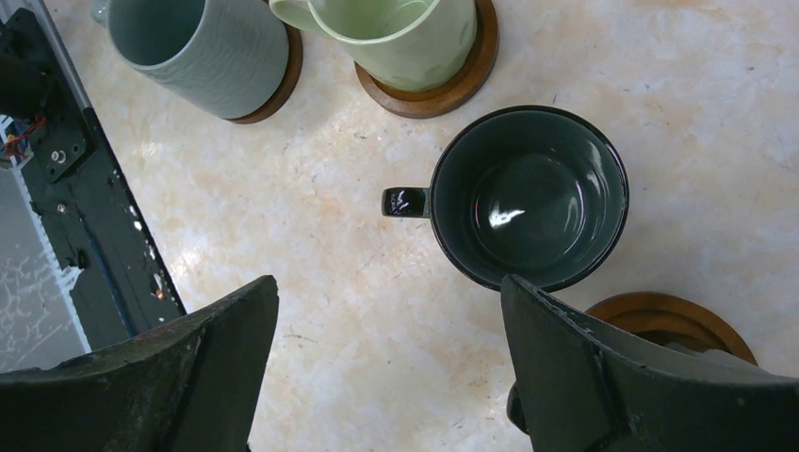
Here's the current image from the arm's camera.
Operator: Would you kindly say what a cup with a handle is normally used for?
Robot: It is normally used for drinking hot or cold drinks.
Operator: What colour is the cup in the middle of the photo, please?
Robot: Dark green
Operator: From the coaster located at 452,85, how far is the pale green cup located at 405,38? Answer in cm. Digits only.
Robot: 8.1
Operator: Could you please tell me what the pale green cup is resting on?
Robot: The pale green cup is on a round wooden coaster.
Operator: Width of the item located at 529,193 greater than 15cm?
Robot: No
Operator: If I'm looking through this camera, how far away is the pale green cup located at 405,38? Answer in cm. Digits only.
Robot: 21.4
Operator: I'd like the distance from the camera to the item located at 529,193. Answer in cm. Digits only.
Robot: 26.8
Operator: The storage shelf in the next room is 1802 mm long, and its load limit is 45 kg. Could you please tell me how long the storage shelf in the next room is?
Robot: 1802 mm
